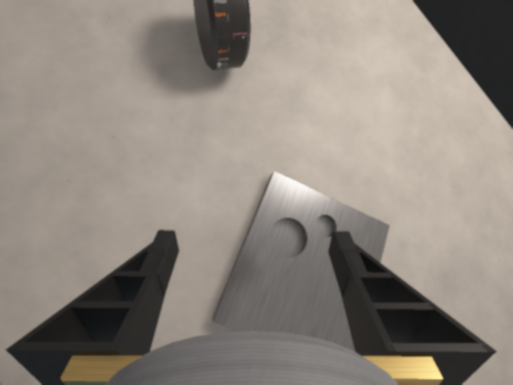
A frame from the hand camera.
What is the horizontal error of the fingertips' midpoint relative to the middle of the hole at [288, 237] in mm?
58
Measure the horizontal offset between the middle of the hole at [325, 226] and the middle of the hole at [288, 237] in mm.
40
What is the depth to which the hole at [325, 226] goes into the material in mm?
9
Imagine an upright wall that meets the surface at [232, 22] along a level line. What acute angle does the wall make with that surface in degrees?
43
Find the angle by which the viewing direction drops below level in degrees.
73
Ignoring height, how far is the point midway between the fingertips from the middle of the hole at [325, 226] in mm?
98
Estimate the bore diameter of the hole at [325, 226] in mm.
23
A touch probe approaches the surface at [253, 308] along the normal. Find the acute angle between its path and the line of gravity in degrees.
0
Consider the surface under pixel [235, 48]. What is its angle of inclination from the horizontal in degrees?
75
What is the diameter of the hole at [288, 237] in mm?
38
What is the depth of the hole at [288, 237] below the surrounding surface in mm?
11
